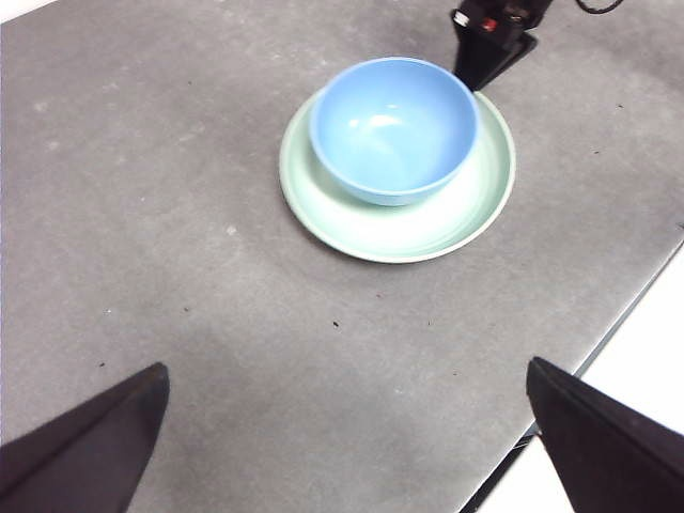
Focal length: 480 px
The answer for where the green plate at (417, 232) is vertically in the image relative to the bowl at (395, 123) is down.
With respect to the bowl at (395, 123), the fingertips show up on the left side of the frame.
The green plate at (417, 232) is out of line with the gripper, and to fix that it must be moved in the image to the left.
